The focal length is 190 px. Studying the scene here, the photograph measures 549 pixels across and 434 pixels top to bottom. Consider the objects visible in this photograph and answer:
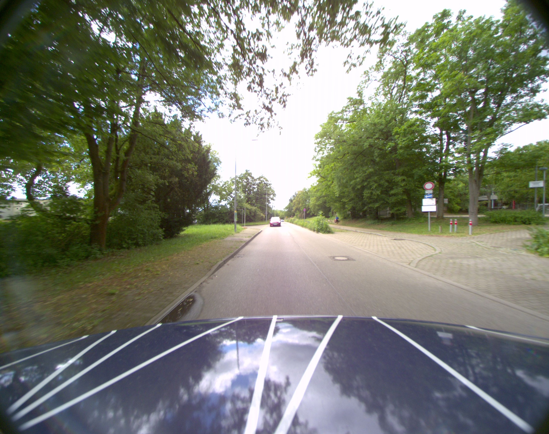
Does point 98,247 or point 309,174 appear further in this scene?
point 309,174

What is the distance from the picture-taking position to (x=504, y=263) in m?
6.19

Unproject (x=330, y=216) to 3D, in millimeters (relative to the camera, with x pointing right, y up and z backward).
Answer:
(11789, 524, -41312)

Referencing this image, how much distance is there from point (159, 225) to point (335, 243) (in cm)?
1095

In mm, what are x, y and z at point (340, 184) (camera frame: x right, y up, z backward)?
(7306, 3915, -21804)

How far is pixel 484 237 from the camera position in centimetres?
1090

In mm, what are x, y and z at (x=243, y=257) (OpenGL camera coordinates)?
(-1355, -1639, -8180)

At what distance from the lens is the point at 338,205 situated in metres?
30.9

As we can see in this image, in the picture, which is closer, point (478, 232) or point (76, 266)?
point (76, 266)

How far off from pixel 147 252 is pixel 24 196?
12.3 feet

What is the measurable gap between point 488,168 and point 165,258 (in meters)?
19.7

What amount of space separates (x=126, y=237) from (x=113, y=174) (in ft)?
8.85

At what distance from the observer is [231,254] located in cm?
828

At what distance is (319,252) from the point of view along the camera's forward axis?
9.14 meters

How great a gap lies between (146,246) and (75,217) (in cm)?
286

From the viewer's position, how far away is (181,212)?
12696 millimetres

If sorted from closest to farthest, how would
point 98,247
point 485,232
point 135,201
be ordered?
point 98,247 → point 135,201 → point 485,232

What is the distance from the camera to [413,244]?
440 inches

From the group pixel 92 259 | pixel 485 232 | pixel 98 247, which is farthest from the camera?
pixel 485 232

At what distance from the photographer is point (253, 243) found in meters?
12.4

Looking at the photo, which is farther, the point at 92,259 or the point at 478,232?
the point at 478,232

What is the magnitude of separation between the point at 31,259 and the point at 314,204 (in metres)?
44.1

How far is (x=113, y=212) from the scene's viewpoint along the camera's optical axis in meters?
7.58
